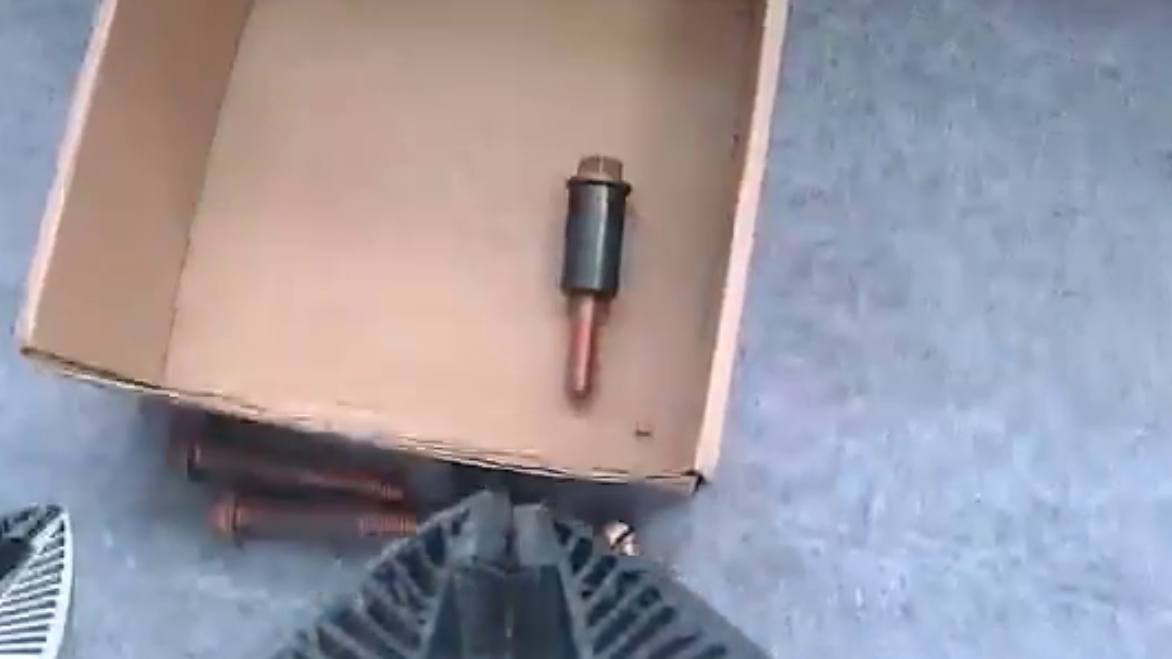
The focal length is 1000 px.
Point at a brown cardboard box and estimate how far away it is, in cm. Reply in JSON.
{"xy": [360, 58], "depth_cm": 34.4}
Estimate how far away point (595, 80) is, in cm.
33.5
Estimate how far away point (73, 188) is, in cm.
27.5
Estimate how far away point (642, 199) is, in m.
0.32
